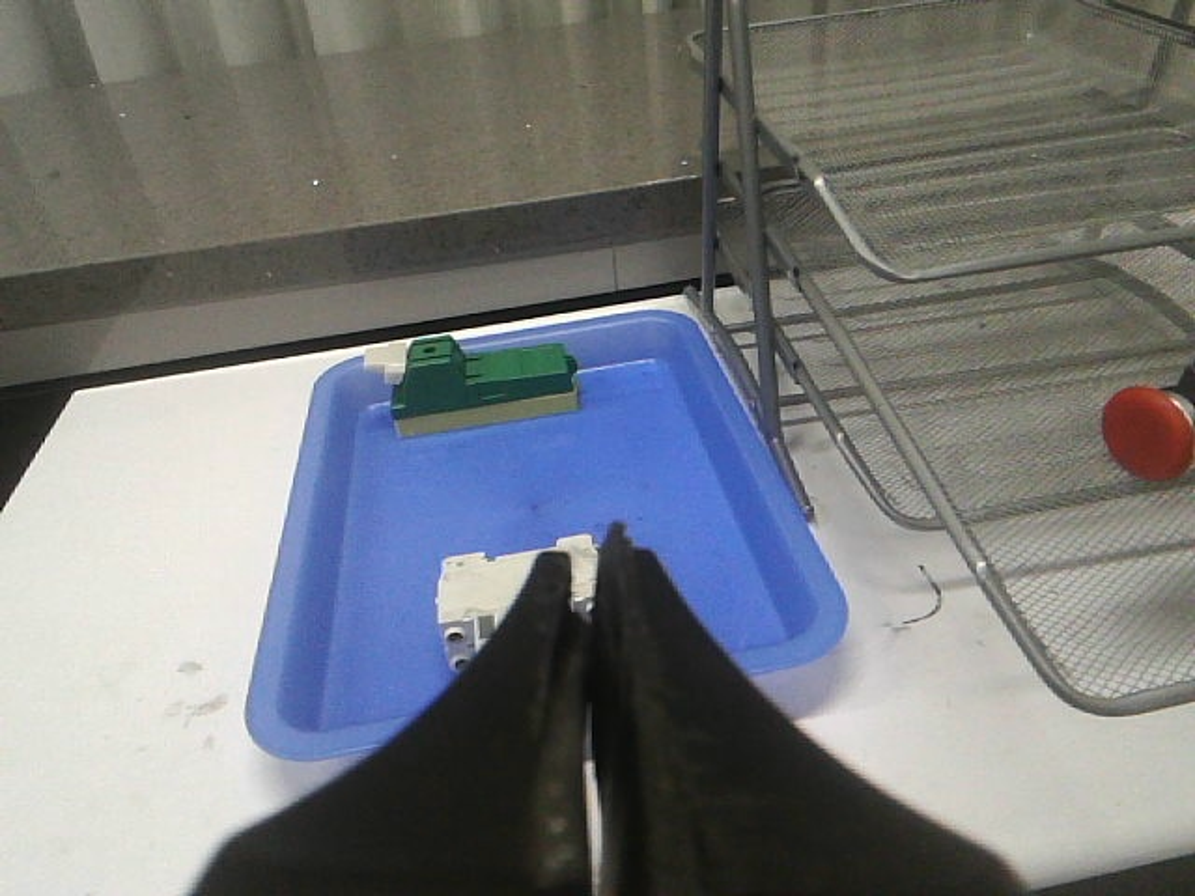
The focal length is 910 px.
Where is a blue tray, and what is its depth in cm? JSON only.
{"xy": [661, 452], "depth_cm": 54.8}
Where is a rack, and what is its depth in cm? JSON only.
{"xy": [956, 252], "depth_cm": 39.0}
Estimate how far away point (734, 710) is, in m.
0.079
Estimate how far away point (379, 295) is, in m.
0.698
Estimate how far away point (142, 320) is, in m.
0.681
